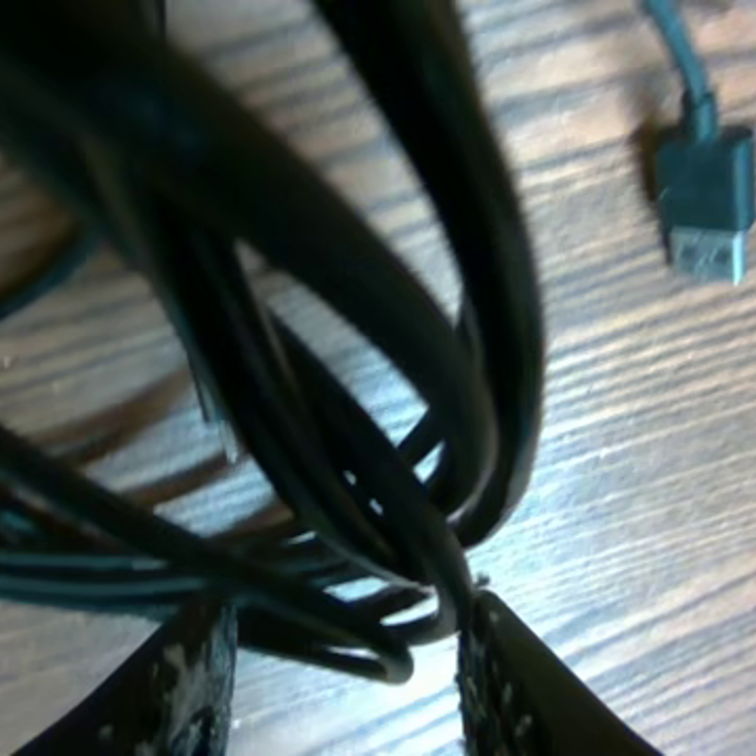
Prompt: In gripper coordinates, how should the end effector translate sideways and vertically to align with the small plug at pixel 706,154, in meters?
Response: Move 0.061 m right and 0.056 m up.

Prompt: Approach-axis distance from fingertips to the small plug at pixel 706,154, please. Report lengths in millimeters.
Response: 50 mm.

